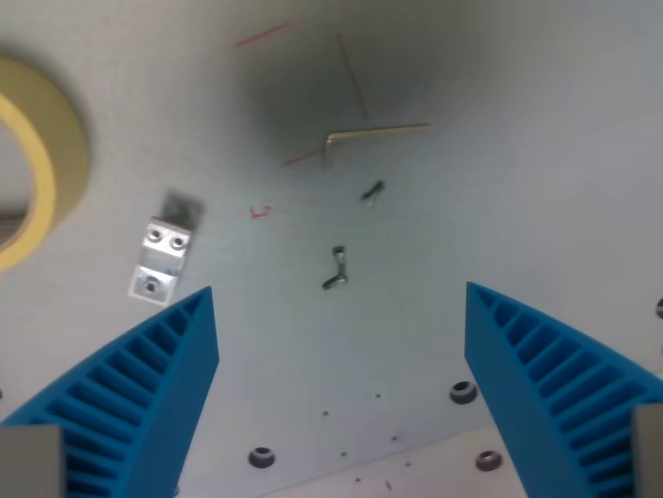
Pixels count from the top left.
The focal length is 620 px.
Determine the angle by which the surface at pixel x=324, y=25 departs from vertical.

about 90 deg

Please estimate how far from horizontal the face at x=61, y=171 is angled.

about 87 deg

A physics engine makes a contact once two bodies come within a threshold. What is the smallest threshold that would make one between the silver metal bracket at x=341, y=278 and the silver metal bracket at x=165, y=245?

about 8.0 centimeters

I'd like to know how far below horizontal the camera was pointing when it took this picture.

about 66 deg

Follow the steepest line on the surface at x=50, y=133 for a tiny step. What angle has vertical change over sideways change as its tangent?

about 88 deg

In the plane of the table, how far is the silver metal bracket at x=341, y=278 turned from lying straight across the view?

about 75 deg

